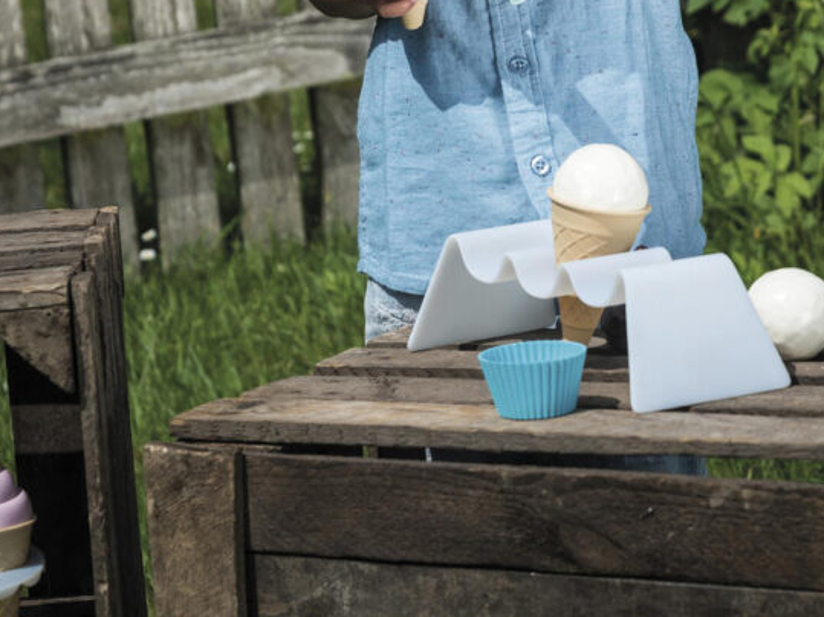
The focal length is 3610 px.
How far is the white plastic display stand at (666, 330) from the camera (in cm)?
188.4
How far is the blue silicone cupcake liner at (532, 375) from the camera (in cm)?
185.4
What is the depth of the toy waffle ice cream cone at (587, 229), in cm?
193.8
